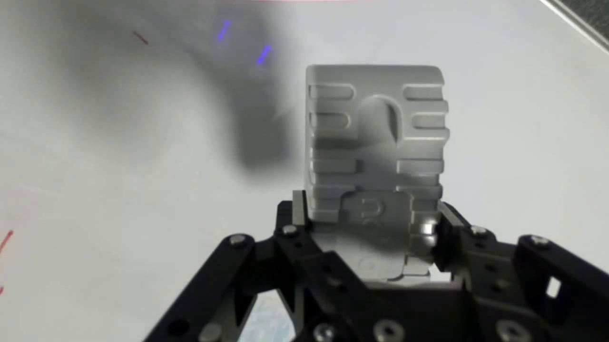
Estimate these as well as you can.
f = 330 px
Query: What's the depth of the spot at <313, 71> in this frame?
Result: 13.2 centimetres
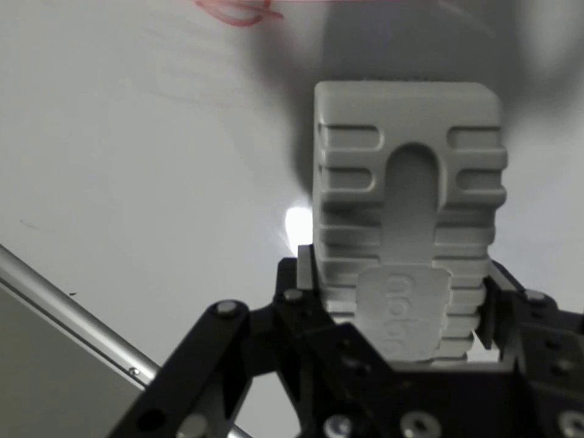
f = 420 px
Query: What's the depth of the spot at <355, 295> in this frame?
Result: 13.7 centimetres
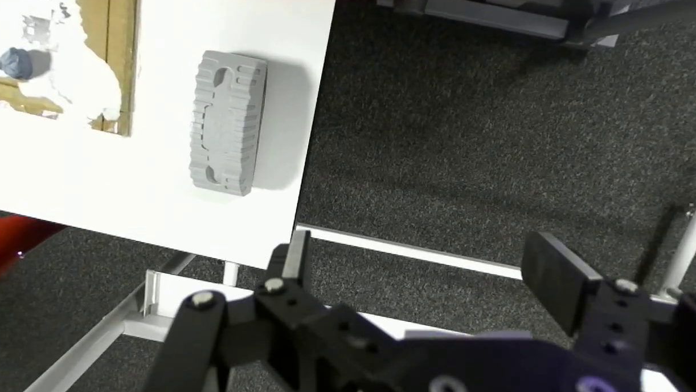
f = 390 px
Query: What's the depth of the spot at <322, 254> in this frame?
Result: 127.3 centimetres
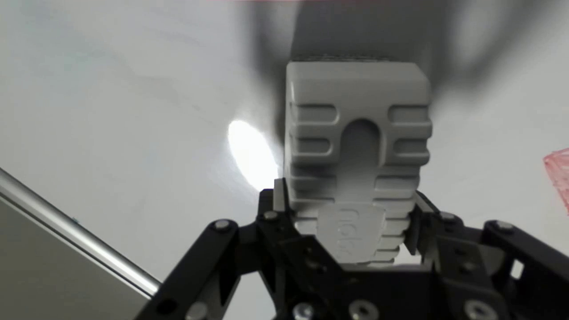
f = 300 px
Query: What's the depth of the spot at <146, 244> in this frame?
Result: 23.4 centimetres
